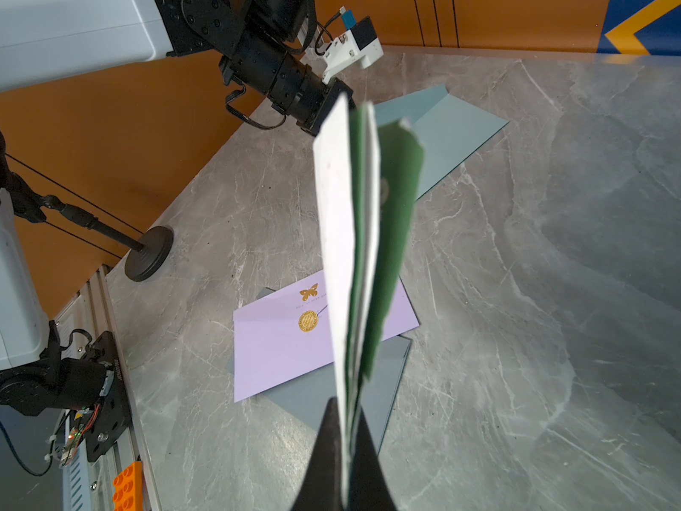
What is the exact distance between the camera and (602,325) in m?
0.232

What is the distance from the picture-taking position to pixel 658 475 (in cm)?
18.7

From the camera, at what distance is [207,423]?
355 millimetres

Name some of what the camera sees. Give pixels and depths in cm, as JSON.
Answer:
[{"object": "teal envelope", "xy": [452, 127], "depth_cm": 39.7}, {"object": "lilac envelope", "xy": [280, 345], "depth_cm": 34.0}]

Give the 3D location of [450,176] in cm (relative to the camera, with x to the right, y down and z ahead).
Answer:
(14.1, -9.5, 36.3)

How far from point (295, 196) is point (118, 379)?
15.19 inches

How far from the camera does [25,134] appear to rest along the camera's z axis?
1.685 ft

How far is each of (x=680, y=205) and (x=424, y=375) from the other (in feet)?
0.868

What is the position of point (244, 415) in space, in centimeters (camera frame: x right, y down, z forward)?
(-11.1, 17.3, 33.7)

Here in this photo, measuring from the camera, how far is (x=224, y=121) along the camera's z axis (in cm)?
68.5

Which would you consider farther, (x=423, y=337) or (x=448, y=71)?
(x=448, y=71)

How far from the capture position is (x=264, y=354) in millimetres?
342

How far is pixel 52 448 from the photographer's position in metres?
0.451

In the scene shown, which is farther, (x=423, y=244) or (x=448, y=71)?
(x=448, y=71)

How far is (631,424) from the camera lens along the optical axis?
0.202 m

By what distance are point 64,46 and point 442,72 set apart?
47.4 cm

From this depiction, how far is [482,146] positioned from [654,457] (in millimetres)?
309

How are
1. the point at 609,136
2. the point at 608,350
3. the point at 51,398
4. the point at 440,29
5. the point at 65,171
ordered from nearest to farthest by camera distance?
the point at 608,350, the point at 609,136, the point at 51,398, the point at 440,29, the point at 65,171
